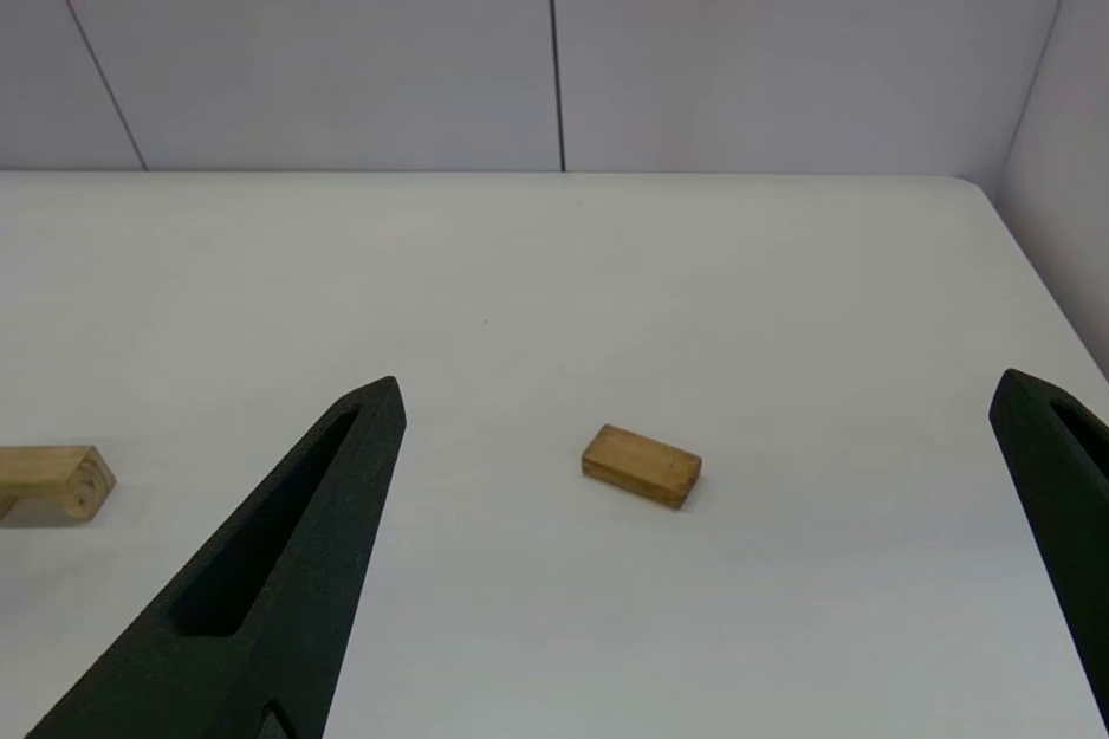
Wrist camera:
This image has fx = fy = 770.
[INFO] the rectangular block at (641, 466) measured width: 3.4 centimetres
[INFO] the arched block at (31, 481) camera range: 40.9 centimetres
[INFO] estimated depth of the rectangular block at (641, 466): 43.5 centimetres
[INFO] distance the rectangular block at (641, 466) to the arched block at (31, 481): 33.1 centimetres
